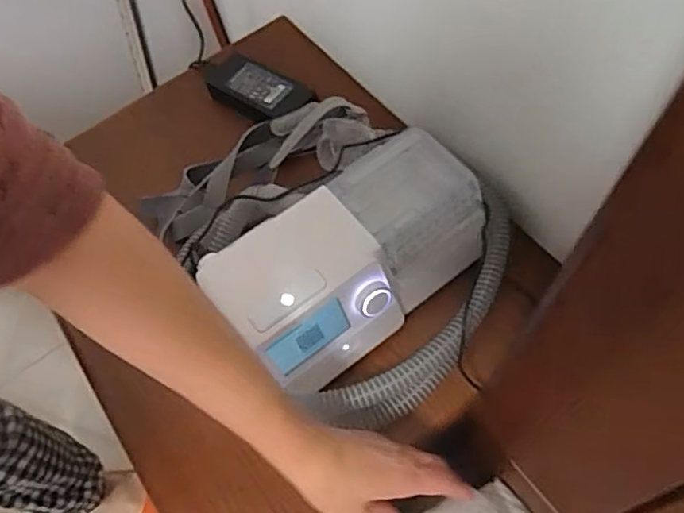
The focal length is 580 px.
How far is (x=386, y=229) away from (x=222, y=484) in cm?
27.9

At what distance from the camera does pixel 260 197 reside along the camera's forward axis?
0.536 metres

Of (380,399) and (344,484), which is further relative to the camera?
(380,399)

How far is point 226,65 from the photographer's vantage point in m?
0.740

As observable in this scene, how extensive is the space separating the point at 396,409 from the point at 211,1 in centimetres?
77.7

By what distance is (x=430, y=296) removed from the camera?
0.578 m

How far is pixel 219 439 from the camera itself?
1.830 feet

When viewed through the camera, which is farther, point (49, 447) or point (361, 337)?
point (49, 447)

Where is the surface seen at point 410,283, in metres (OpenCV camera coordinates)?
(0.064, 0.025, 0.545)

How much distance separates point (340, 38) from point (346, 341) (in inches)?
20.83

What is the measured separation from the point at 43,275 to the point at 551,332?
1.001ft

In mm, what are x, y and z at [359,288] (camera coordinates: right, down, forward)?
(15, 27, 492)

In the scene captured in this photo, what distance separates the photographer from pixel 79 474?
2.747 ft

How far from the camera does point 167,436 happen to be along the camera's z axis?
562mm

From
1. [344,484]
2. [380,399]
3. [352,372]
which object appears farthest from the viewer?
[352,372]

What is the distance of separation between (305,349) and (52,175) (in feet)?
0.878

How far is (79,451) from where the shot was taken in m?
0.861

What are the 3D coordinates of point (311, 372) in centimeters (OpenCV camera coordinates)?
(-2.8, 10.4, 52.4)

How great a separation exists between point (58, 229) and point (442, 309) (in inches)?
15.16

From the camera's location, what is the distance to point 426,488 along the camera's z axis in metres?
0.437

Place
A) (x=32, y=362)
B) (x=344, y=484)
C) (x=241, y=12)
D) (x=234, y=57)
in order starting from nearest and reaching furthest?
(x=344, y=484) < (x=234, y=57) < (x=241, y=12) < (x=32, y=362)

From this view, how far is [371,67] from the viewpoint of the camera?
881mm

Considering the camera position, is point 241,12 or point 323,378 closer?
point 323,378
